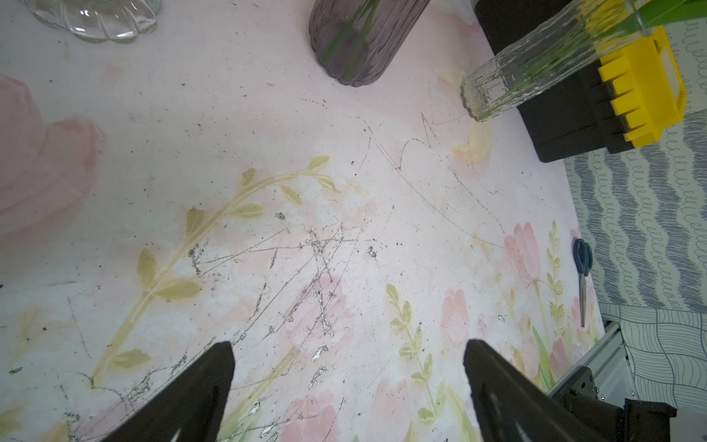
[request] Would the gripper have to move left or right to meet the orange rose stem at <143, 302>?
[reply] left
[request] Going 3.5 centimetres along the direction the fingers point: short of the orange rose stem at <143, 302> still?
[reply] yes
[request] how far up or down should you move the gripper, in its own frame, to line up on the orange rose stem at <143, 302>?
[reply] down 4.9 centimetres
